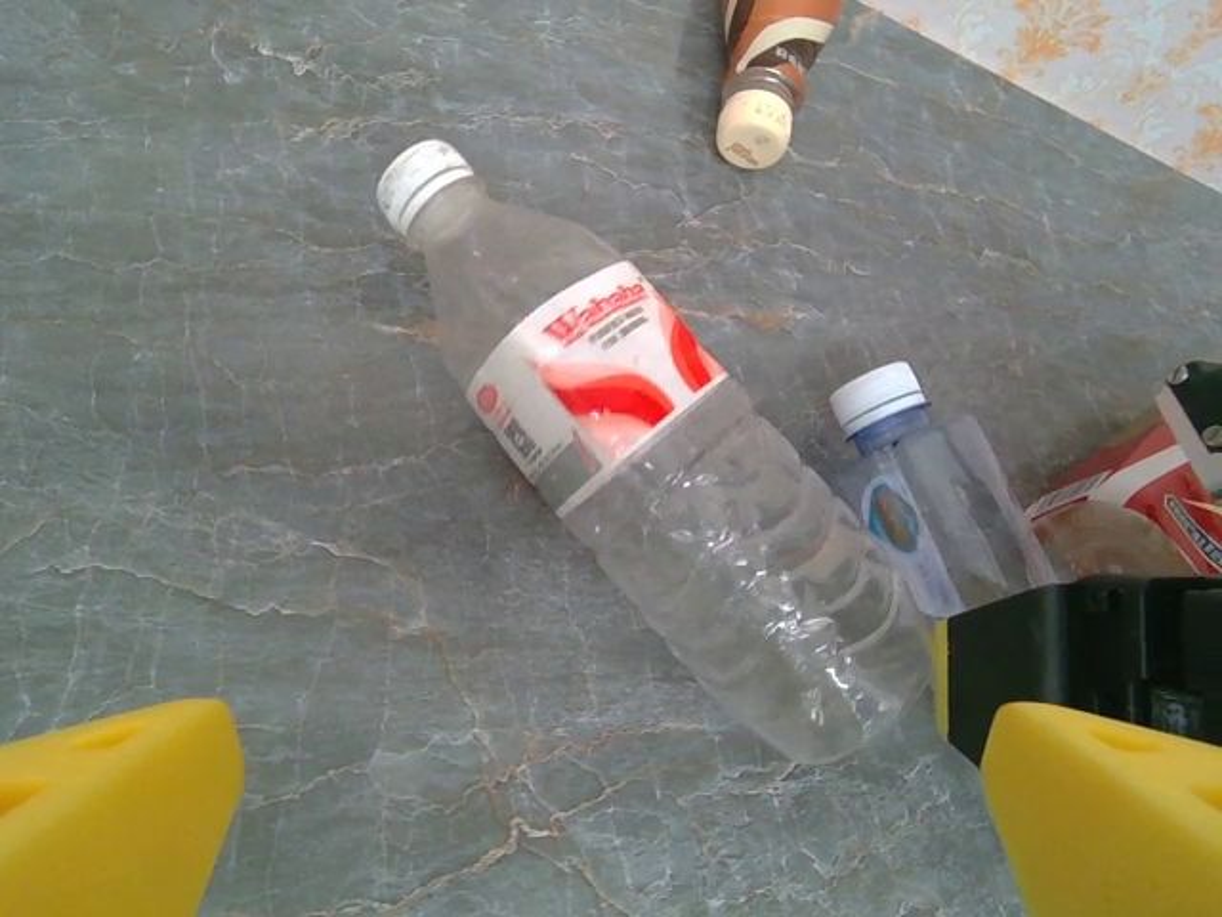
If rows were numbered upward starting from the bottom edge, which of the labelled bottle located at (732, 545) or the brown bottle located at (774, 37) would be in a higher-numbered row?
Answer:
The brown bottle.
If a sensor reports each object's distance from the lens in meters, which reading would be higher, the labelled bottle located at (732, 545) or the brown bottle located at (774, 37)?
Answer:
The brown bottle.
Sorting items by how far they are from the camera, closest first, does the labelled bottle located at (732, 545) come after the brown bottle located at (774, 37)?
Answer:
No.
